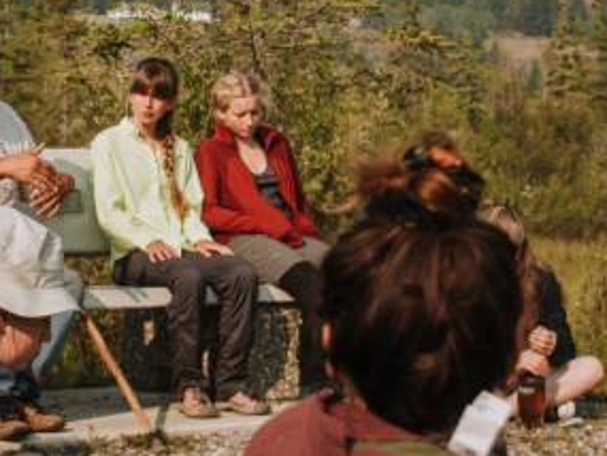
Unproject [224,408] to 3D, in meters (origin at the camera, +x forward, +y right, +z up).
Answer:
(6.47, -0.36, -0.81)

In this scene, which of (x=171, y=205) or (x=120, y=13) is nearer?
(x=171, y=205)

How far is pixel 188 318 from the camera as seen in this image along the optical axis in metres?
6.34

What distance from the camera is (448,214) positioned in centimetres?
196

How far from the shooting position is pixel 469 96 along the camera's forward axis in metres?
19.7

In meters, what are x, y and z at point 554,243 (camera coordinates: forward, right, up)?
(15.48, 2.65, -0.16)

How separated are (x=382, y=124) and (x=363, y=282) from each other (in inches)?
422

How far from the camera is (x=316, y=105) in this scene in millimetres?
11086

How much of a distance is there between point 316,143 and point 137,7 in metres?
3.67

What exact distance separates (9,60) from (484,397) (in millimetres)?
40902

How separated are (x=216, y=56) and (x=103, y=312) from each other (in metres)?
5.80

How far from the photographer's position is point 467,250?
1.79 meters

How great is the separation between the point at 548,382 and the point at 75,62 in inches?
318

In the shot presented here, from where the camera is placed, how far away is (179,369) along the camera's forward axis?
6.42 m

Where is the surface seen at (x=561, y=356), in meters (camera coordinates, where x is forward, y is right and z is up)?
(6.63, 1.16, -0.58)

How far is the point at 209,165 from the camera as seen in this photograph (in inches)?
275

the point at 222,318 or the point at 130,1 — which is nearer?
the point at 222,318

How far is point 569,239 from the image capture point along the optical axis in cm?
1644

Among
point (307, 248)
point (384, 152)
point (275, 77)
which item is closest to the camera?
point (384, 152)

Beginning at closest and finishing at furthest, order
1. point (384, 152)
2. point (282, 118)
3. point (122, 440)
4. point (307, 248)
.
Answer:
point (384, 152) → point (122, 440) → point (307, 248) → point (282, 118)

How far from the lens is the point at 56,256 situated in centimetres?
343

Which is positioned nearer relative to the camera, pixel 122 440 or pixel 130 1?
pixel 122 440

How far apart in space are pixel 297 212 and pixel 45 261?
389 centimetres
